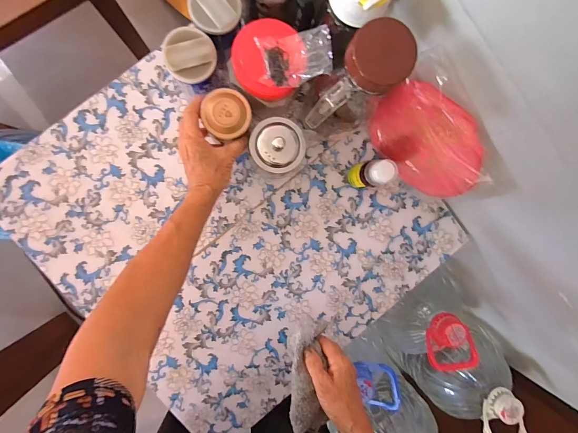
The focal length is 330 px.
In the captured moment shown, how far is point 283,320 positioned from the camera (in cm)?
56.7

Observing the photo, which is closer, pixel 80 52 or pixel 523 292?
pixel 523 292

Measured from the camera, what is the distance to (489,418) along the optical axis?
730 millimetres

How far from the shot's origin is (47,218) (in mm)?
512

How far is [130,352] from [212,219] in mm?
290

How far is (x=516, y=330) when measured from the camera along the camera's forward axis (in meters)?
0.719

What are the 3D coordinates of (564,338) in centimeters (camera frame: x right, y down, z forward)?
(50.0, 22.2, 59.2)

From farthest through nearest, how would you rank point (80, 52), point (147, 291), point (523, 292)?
point (80, 52), point (523, 292), point (147, 291)

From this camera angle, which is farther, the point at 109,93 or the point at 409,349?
the point at 409,349

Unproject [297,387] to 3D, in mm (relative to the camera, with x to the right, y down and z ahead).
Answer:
(12, 228, 433)

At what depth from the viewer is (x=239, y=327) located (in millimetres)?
556

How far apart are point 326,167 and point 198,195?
258mm

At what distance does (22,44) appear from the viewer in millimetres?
1080

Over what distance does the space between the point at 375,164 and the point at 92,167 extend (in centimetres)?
43.7

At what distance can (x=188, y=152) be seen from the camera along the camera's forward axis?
15.80 inches

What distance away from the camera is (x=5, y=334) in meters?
1.197

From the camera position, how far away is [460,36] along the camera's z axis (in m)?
0.330

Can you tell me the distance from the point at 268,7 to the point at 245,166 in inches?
9.07

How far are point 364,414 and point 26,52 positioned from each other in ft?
4.713

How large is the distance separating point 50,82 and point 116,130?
836mm

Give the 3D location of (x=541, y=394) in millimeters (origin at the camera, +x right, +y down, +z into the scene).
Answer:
(611, 430, 788)

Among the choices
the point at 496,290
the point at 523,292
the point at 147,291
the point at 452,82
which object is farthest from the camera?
the point at 496,290

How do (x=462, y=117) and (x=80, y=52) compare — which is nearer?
(x=462, y=117)
